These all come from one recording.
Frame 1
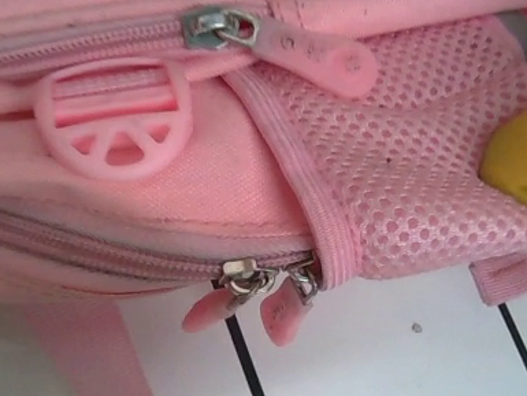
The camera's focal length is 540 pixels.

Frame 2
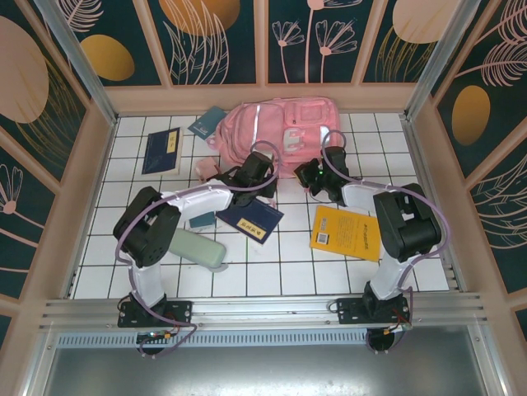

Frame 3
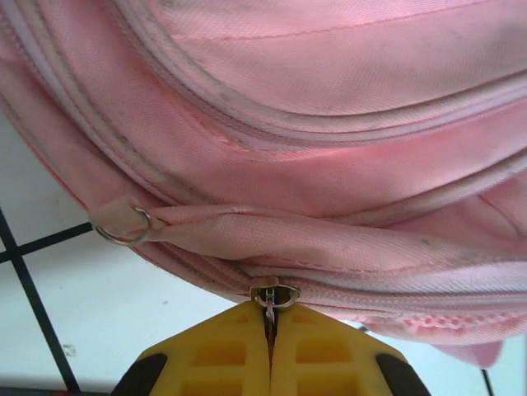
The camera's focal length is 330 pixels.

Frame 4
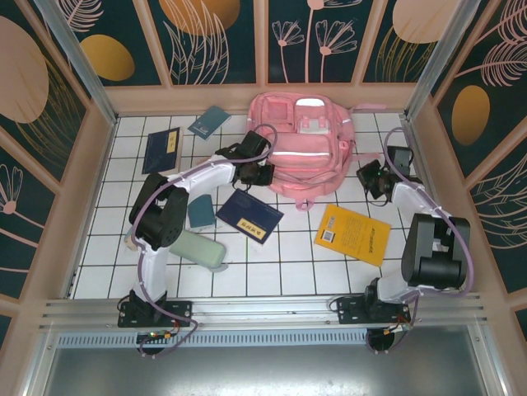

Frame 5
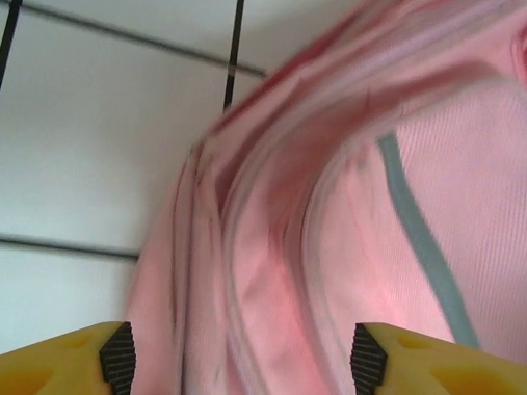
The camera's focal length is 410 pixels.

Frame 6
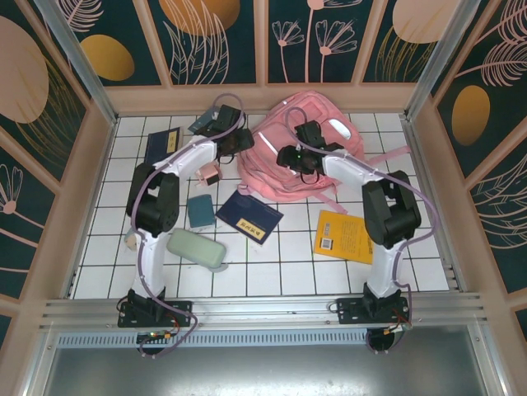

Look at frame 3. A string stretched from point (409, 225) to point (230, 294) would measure 0.07m.
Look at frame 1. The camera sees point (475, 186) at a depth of 0.12m.
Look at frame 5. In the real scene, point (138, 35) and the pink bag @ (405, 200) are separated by 0.14m, point to point.
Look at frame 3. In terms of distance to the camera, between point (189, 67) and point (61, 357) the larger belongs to point (61, 357).
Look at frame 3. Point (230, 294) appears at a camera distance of 0.10m.
